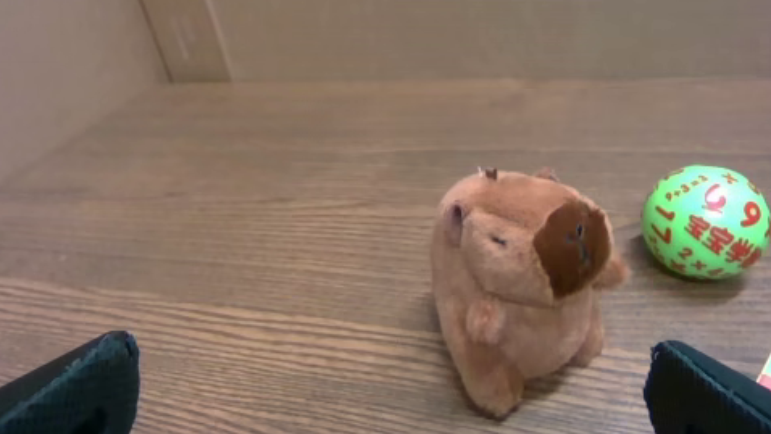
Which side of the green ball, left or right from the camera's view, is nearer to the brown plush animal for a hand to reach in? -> left
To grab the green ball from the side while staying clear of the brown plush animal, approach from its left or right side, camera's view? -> right
